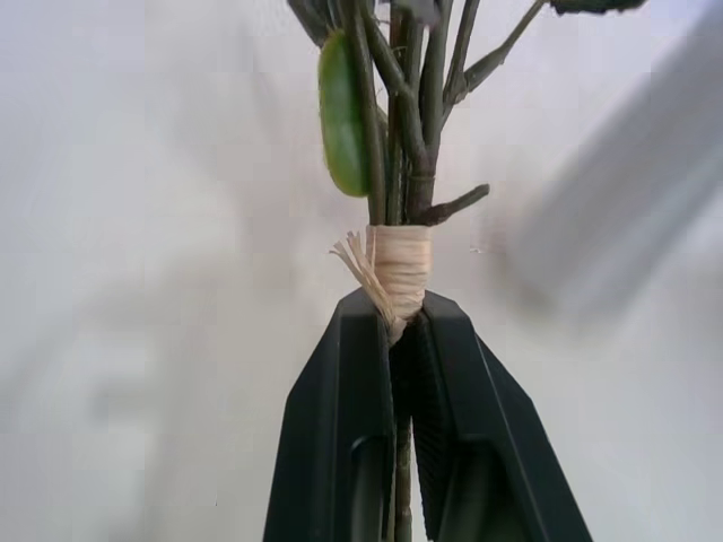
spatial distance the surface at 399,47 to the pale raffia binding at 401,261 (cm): 3.8
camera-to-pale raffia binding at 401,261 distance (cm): 8.0
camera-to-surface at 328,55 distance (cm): 8.1
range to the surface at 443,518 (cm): 6.5
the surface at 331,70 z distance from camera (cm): 8.0
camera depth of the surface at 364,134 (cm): 8.3
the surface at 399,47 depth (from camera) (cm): 7.9
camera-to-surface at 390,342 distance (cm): 8.0
